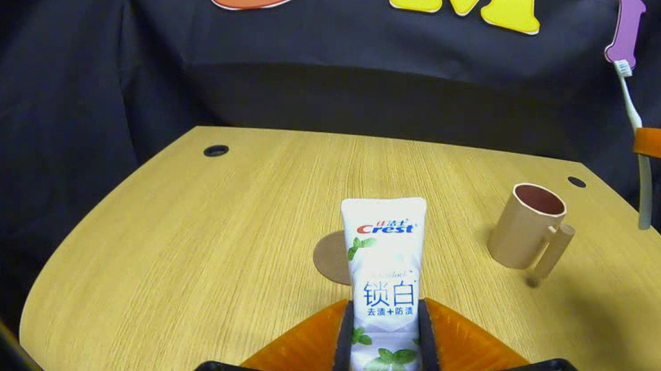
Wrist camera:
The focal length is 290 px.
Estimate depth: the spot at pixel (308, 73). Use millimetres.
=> 576 mm
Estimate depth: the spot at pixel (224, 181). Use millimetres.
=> 491 mm
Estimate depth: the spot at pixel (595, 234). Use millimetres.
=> 333 mm
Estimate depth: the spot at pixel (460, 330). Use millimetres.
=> 98 mm
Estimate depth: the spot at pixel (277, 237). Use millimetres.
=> 378 mm
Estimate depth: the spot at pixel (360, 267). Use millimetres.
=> 126 mm
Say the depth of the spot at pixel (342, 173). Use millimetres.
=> 506 mm
